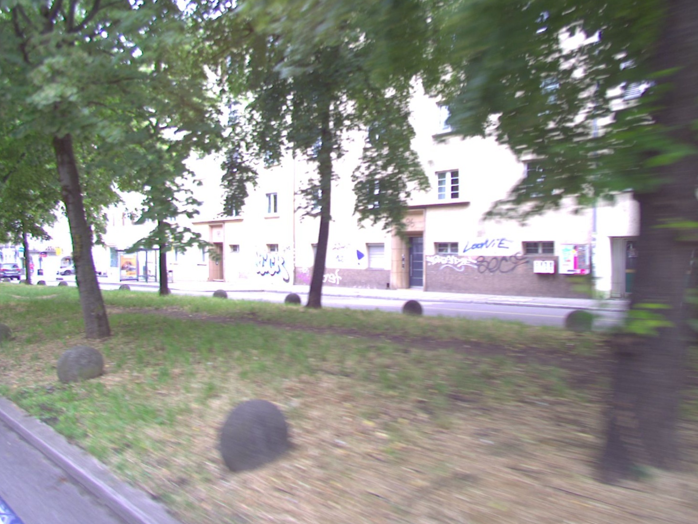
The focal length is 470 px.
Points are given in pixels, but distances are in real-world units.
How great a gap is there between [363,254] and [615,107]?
20.5 metres

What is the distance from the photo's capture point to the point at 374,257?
23.5 meters

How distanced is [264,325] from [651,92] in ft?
21.1

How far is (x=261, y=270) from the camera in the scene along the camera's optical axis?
29.3 metres

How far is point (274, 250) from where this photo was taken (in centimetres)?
2888

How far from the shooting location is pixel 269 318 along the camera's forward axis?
30.8ft

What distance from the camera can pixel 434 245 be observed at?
20.9 metres

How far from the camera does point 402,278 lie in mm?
22632

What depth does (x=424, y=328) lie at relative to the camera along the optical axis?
24.7 ft

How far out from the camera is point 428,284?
21059mm

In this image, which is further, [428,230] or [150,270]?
[150,270]

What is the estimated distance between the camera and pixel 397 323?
8175 millimetres

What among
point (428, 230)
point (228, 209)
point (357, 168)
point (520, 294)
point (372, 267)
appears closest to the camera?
point (357, 168)

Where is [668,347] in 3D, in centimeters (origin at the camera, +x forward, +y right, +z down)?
(590, 404, 105)

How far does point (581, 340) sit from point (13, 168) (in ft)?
45.0

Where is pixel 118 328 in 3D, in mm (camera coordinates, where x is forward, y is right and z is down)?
(8505, -4072, 1150)

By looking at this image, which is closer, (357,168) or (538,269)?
(357,168)

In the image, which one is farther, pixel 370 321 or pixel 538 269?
pixel 538 269

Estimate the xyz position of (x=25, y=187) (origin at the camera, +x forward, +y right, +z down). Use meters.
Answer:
(14.32, -9.62, -2.16)

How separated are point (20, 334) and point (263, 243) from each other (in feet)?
66.4

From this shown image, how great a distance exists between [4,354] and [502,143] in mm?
7630

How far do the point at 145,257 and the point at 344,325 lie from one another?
31733 mm

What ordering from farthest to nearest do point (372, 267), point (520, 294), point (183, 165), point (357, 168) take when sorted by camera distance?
1. point (372, 267)
2. point (520, 294)
3. point (357, 168)
4. point (183, 165)
